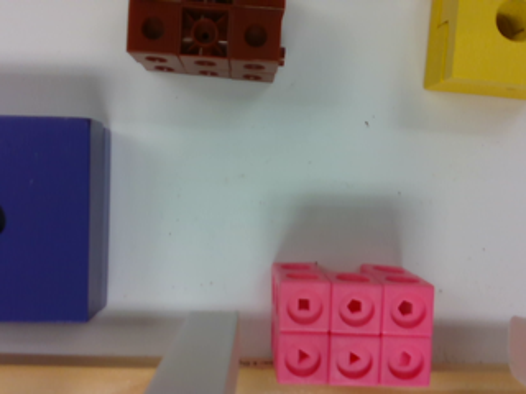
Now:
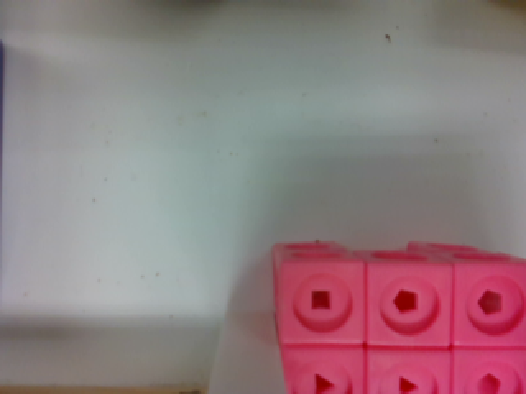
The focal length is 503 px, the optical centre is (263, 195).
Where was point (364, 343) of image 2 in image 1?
[328, 331]
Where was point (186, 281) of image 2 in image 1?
[223, 286]
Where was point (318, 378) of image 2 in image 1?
[300, 352]
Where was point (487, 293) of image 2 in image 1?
[404, 302]
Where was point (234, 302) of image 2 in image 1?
[254, 300]
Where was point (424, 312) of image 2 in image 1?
[365, 313]
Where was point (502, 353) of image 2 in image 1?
[411, 339]
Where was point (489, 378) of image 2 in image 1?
[404, 354]
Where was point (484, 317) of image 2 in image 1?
[401, 317]
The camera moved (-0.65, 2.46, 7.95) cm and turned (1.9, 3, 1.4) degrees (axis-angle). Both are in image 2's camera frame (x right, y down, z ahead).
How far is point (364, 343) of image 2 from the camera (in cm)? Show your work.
In image 1: (328, 331)
Lens distortion: small
Corrected for the turn = (328, 331) rotated by (-1.9, -3, -1.4) degrees = (305, 347)
Parallax in x = 305 − 364 = -59 px
Pixels from centre = 305 − 263 = 42 px
Depth = (focal length × move right − pixels from centre × move ahead) / parallax = (503 × (-0.65) − 42 × 7.95) / (-59) = (-326.95 − 333.9) / (-59) = -660.85 / (-59) = 11.2 cm
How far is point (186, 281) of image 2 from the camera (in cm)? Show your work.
In image 1: (223, 286)
Lens distortion: small
Corrected for the turn = (223, 286) rotated by (-1.9, -3, -1.4) degrees = (198, 305)
Parallax in y = 305 − 281 = 24 px
Pixels from centre = 305 − 195 = 110 px
Depth = (focal length × move down − pixels from centre × move ahead) / parallax = (503 × 2.46 − 110 × 7.95) / 24 = (1237.38 − 874.5) / 24 = 362.88 / 24 = 15.1 cm
